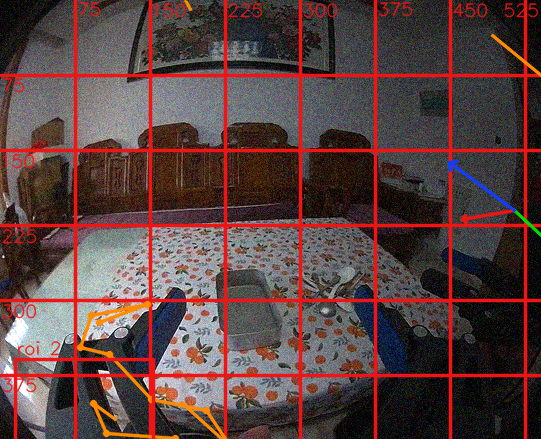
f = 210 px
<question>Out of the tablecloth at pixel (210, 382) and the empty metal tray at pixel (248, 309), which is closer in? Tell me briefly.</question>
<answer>The nearer one is the tablecloth.</answer>
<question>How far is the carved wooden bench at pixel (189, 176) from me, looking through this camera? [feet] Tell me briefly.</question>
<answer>Roughly 4.9 ft from the viewpoint.</answer>
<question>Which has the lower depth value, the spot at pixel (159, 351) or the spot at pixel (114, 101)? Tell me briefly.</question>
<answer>That would be the spot at pixel (159, 351).</answer>
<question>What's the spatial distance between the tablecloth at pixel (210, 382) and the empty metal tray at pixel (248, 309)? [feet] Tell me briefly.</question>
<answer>Just about 0.7 ft.</answer>
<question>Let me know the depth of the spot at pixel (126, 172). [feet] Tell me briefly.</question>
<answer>Roughly 4.5 ft.</answer>
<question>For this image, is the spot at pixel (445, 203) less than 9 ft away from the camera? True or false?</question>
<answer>True</answer>
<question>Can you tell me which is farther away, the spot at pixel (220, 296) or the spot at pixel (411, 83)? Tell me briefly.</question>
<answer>That would be the spot at pixel (411, 83).</answer>
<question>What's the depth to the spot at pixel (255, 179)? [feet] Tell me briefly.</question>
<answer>Approximately 5.2 ft.</answer>
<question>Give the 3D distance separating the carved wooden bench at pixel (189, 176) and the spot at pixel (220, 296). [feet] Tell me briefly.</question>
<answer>Roughly 4.1 ft.</answer>
